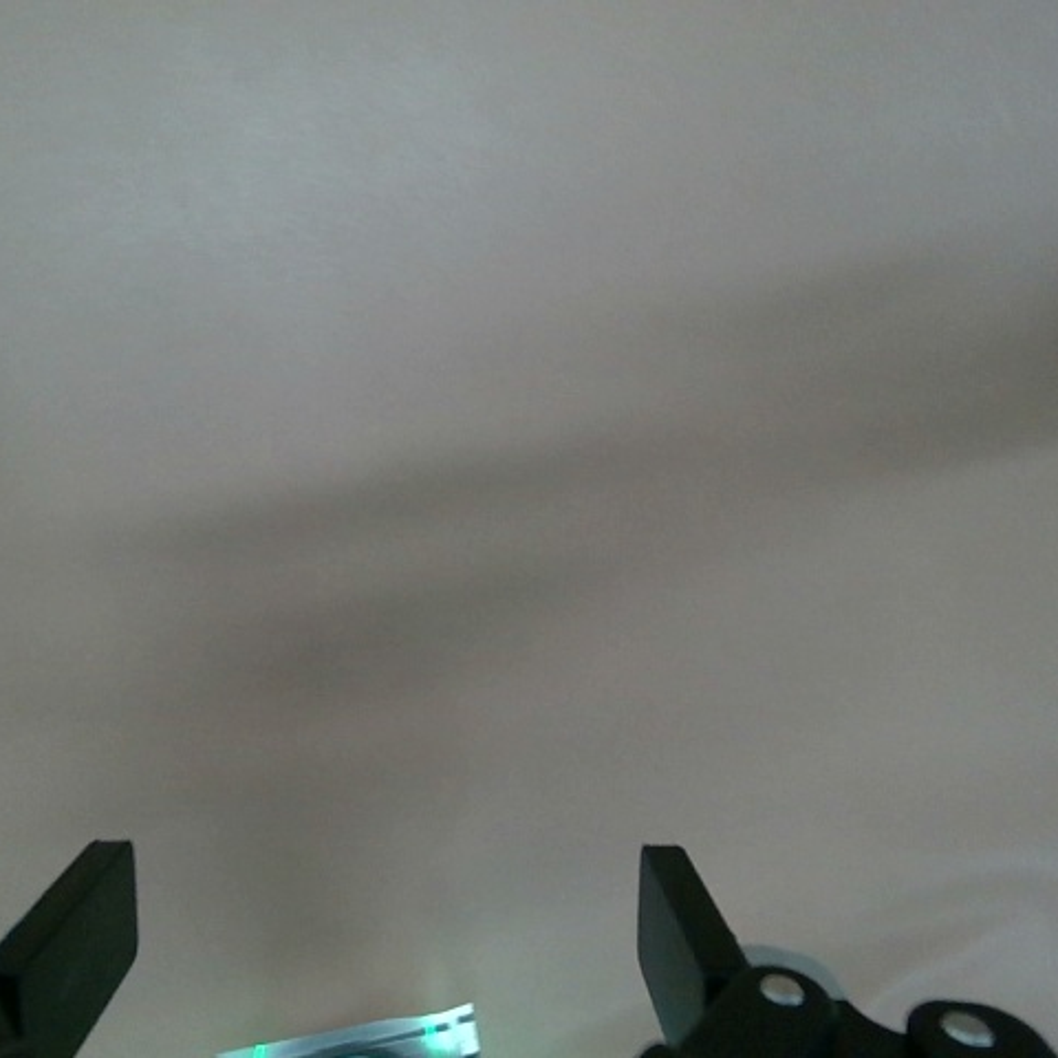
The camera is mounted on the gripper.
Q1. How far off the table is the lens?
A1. It's 52.4 cm up.

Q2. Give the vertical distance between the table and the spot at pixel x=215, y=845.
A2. Its height is 0.0 cm.

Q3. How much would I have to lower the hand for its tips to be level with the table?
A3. I'd estimate 38.3 cm.

